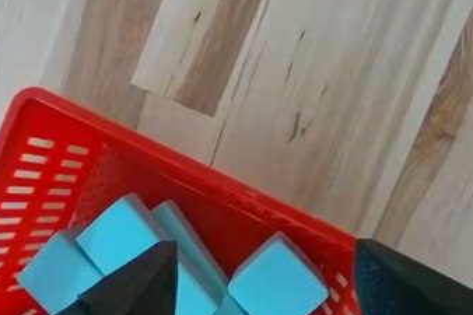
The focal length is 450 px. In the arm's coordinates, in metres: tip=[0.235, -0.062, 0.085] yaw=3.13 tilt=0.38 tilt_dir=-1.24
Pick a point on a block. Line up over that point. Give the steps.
Block: pixel (277, 286)
Spot straight below the gripper: (281, 232)
Gap right in the image ~ -0.001 m
Gap up in the image ~ -0.021 m
Image right, in the arm's axes = (cos(yaw), sin(yaw)) = (cos(3.13), sin(3.13)) = (-1.000, 0.012)
Image up, in the arm's axes = (-sin(yaw), cos(yaw)) = (-0.012, -1.000)
Move = gap right * image right + gap up * image up = -0.001 * (-1.000, 0.012) + (-0.021) * (-0.012, -1.000) = (0.001, 0.021) m
Goal = tip + move = (0.235, -0.062) + (0.001, 0.021) = (0.236, -0.041) m
Distance to move = sqrt(0.001**2 + 0.021**2) = 0.021 m
Lined up already (within 0.02 m)? 0.021 >= 0.02, so no
